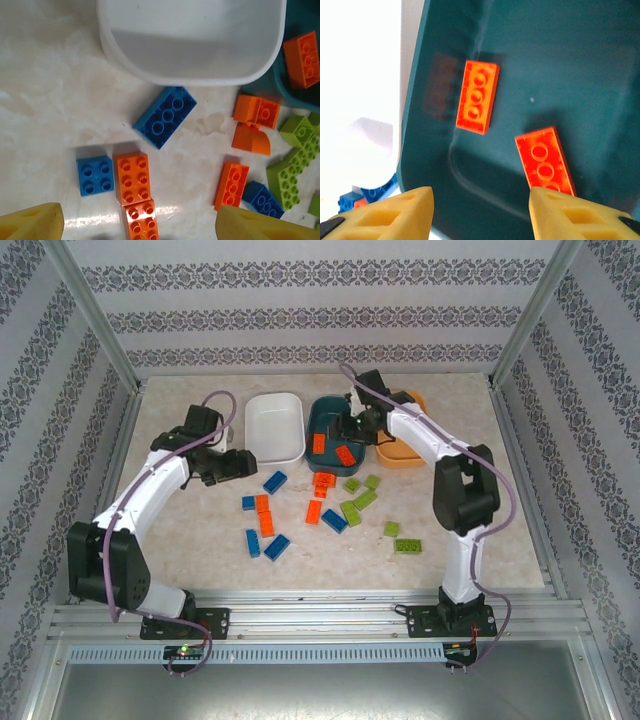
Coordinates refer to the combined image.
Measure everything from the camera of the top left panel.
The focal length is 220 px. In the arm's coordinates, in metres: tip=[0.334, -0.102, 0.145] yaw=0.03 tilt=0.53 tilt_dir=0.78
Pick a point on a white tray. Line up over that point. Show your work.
White tray: pixel (186, 75)
Spot straight below the gripper: (91, 160)
Error right in the image ≈ 0.069 m
Error up in the image ≈ 0.073 m
Image right, in the arm's axes = (cos(yaw), sin(yaw)) = (cos(0.03), sin(0.03)) = (1.000, 0.030)
Image up, in the arm's axes = (-sin(yaw), cos(yaw)) = (-0.030, 1.000)
Move = error right × image right + error up × image up = 0.069 × (1.000, 0.030) + 0.073 × (-0.030, 1.000) = (0.067, 0.075) m
Goal = tip + move = (0.334, -0.102) + (0.067, 0.075) = (0.401, -0.027) m
Length of the move = √(0.067² + 0.075²) = 0.101 m
Lined up already (within 0.02 m)? 0.101 ≥ 0.02, so no
